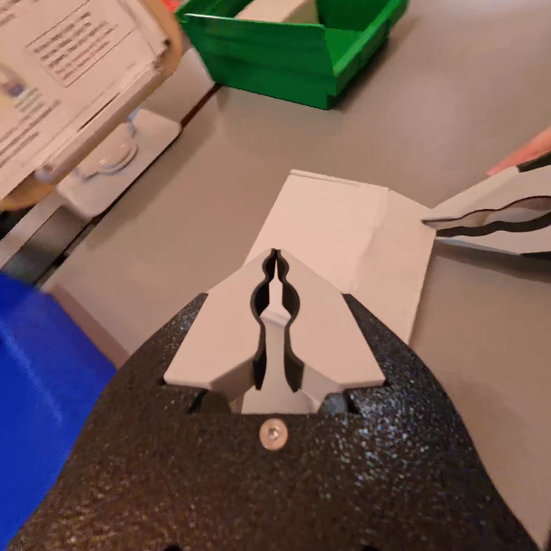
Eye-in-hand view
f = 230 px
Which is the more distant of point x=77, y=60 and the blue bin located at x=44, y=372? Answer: Point x=77, y=60.
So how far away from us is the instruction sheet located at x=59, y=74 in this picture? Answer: 26.6 cm.
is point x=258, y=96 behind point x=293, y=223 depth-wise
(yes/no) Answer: Yes.
